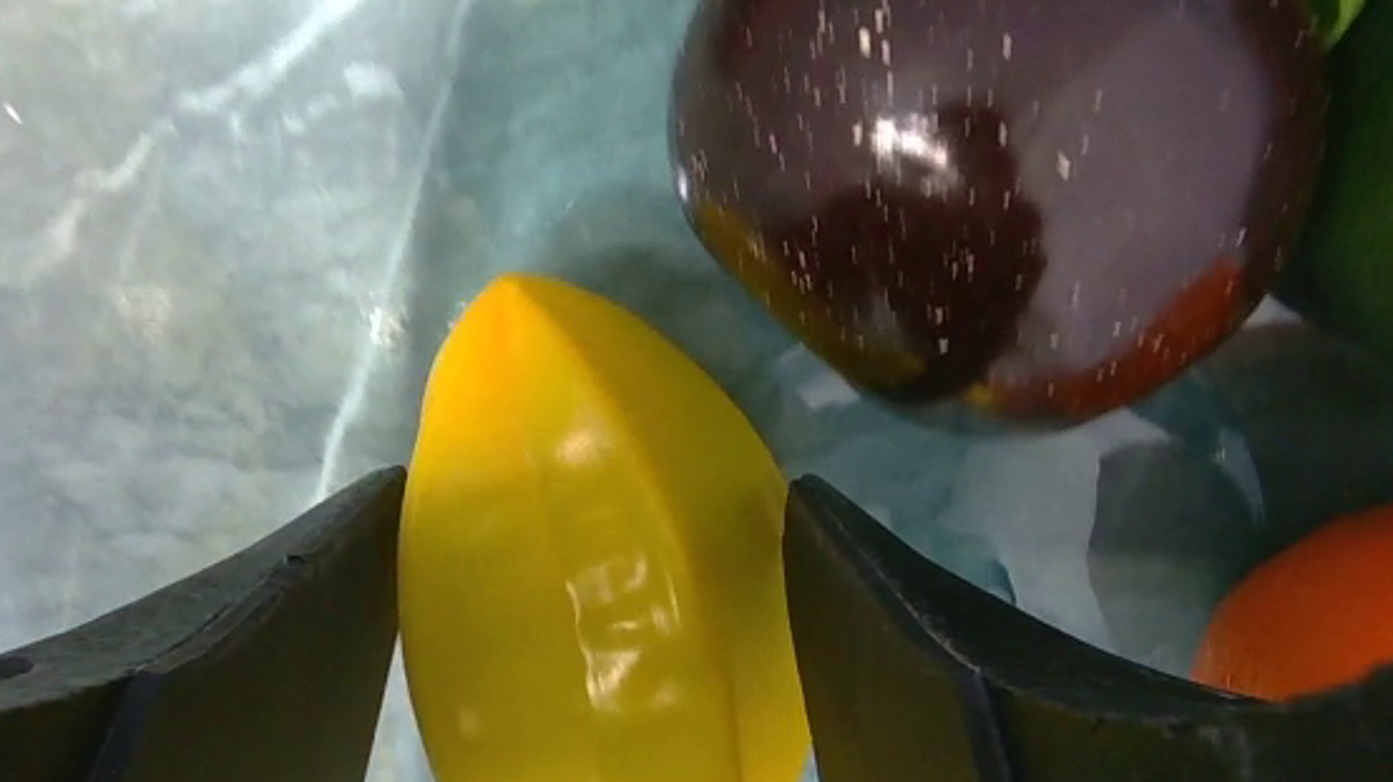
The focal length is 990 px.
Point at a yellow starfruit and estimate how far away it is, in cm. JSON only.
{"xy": [594, 710], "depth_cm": 12.4}
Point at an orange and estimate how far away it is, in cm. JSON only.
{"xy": [1313, 609], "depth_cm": 12.3}
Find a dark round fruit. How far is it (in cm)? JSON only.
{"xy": [984, 106], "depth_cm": 8.5}
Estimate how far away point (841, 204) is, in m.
0.091
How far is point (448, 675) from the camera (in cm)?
12.9
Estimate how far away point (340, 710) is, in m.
0.115
